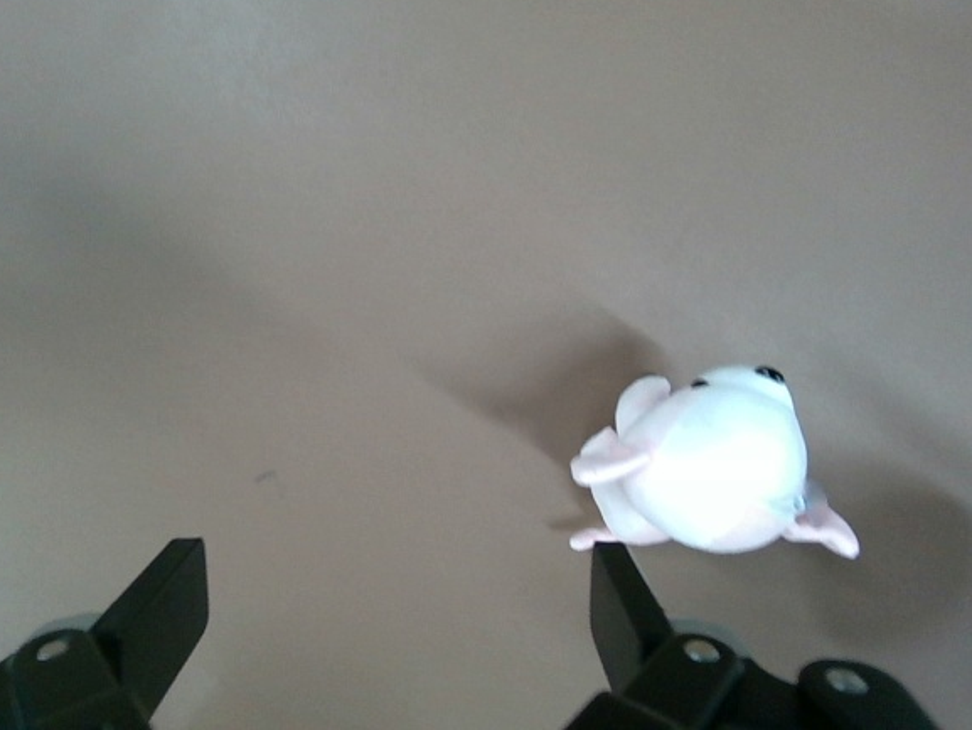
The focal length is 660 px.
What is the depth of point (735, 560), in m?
0.516
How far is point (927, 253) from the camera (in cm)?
48.7
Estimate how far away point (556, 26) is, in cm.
48.7
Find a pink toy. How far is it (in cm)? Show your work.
Pixel: (701, 467)
Opposite edges: (713, 551), (719, 367)
Size in the image = √((719 - 713)² + (551 - 367)²) = 184 px
Physical size ≈ 10.4 cm
Distance from the camera = focal length · physical size / size in the image = 660 · 10.4 / 184 = 37.3 cm
